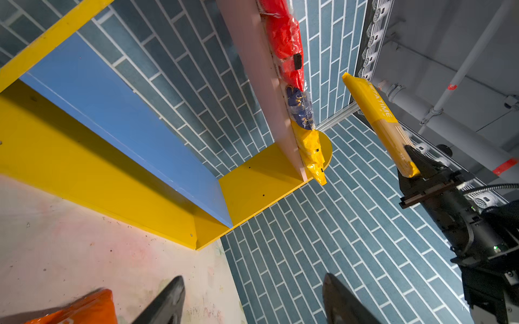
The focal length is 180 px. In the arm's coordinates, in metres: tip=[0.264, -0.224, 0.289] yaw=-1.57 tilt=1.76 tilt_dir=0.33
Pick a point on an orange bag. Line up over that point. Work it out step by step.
Orange bag: at (92, 309)
Spot straight below the gripper: below the image
Offset right in the image ≈ 0.000 m
Offset up in the image ≈ 0.138 m
Image right, in the arm's axes = (cos(yaw), sin(yaw)) = (cos(-1.57), sin(-1.57)) = (0.001, -1.000)
Image up, in the arm's axes = (-sin(yaw), cos(yaw)) = (1.000, 0.001)
Move = offset right × image right + offset up × image up = 0.000 × (0.001, -1.000) + 0.138 × (1.000, 0.001) = (0.138, 0.000) m
New position = tip + move = (0.264, -0.224) + (0.138, 0.000) = (0.402, -0.224) m
Distance to move = √(0.138² + 0.000²) = 0.138 m
Lined up before the move (within 0.02 m)? 0.138 ≥ 0.02, so no
